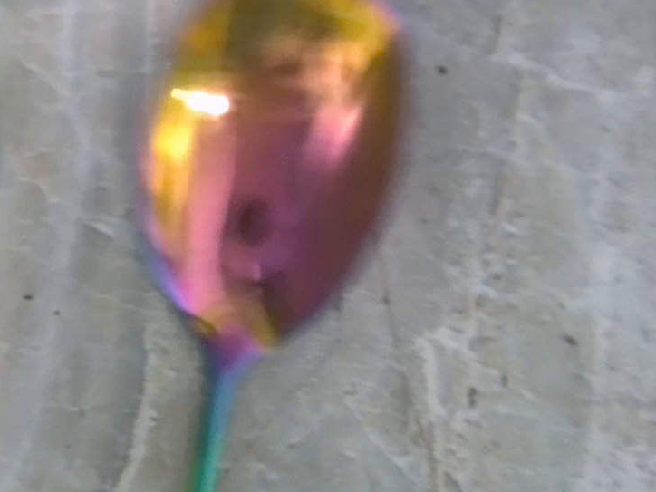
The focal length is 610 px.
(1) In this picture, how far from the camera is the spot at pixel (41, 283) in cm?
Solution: 8.6cm
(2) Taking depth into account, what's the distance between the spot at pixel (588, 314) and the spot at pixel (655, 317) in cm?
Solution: 0.9cm
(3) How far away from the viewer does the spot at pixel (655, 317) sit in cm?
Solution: 10.6cm
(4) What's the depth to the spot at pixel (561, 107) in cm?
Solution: 10.3cm
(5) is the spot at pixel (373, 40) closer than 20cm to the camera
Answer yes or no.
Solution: Yes
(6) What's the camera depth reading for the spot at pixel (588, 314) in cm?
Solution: 10.4cm
